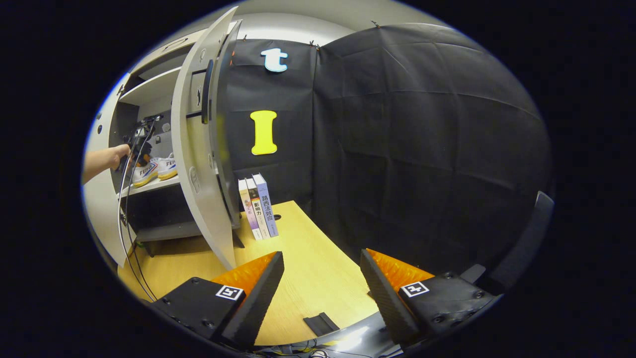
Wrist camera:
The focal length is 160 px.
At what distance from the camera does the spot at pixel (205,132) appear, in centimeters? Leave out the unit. 30.2
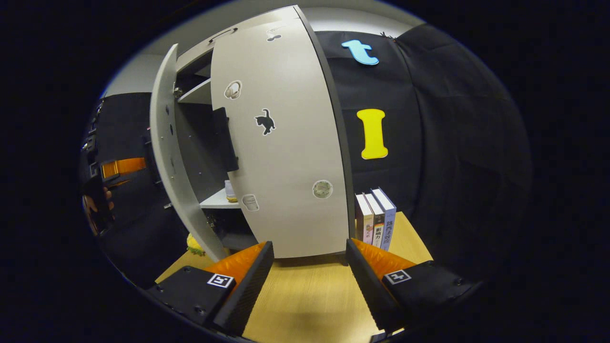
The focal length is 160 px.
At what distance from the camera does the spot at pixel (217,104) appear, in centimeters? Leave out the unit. 26.8
